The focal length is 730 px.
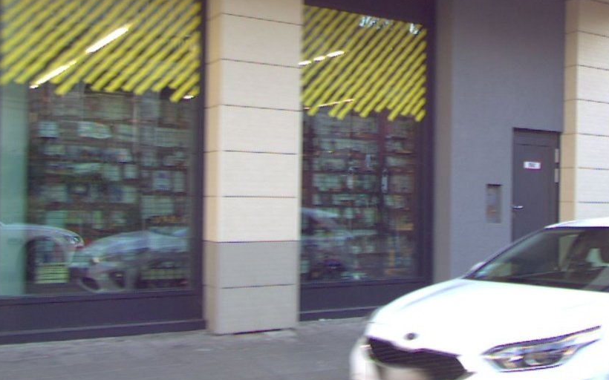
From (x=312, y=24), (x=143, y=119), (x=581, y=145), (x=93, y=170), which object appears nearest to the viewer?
(x=312, y=24)

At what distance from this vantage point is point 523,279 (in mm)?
4691

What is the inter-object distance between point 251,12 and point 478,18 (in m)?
3.21

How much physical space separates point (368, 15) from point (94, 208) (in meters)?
12.8

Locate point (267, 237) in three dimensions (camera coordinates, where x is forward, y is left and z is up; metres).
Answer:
(7.34, 0.37, -0.46)

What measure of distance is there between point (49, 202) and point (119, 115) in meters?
20.9

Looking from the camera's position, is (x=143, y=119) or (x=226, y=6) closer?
(x=226, y=6)

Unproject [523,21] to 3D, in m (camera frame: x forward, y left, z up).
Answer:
(9.31, -2.78, 2.07)

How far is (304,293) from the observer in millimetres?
7885

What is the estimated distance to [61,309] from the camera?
666 cm

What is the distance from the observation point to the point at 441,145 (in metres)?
8.73

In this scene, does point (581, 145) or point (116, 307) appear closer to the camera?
point (116, 307)

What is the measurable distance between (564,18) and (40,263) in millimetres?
9393

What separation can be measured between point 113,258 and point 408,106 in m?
4.34

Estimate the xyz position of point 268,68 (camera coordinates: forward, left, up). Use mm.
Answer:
(7295, 363, 1167)

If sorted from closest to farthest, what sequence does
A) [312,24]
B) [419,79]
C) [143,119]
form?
1. [312,24]
2. [419,79]
3. [143,119]

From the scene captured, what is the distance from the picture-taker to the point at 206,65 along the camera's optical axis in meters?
7.24

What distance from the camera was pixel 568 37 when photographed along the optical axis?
31.2 feet

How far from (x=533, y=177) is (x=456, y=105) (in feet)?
5.32

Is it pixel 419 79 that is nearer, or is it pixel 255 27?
pixel 255 27

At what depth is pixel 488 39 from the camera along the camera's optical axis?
8963 millimetres

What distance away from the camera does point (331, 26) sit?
26.8 feet

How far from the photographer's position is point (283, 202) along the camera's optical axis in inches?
291
